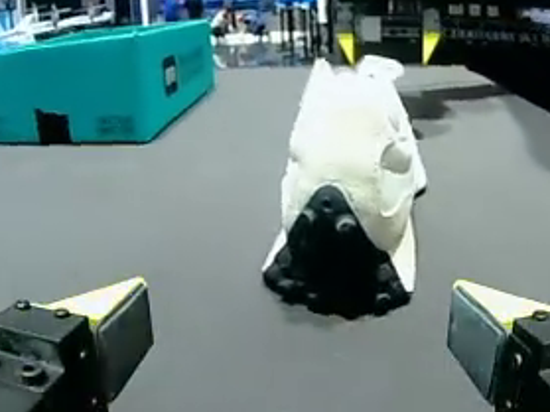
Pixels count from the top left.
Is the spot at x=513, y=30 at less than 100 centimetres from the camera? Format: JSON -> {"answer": false}
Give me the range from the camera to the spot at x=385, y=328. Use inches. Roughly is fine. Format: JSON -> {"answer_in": 9}
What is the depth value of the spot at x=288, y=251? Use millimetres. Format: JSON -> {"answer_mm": 232}
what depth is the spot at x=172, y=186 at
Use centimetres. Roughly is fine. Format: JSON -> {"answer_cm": 41}
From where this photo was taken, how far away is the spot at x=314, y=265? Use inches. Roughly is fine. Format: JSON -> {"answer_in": 9}
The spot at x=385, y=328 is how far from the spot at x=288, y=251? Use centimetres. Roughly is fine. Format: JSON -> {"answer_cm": 7}
